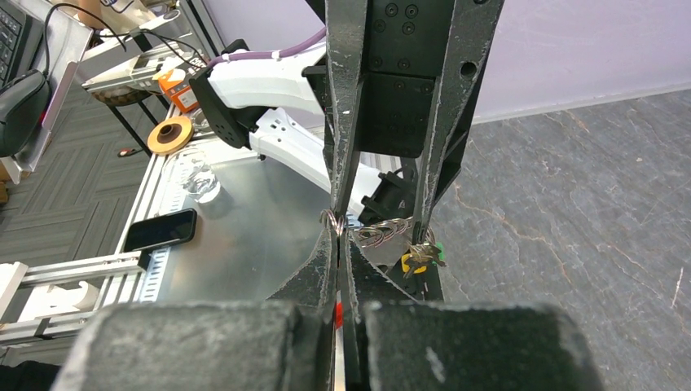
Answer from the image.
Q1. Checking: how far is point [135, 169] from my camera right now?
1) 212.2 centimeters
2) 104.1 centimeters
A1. 1

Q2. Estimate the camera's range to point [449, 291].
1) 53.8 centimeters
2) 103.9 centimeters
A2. 1

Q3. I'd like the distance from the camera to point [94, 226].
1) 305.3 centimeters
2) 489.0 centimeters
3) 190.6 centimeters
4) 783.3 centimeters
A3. 3

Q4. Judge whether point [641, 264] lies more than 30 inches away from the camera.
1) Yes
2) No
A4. 2

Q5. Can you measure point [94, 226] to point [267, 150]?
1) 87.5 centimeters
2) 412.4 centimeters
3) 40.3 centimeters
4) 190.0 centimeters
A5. 4

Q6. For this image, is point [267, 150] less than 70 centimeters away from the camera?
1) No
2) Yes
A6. 2

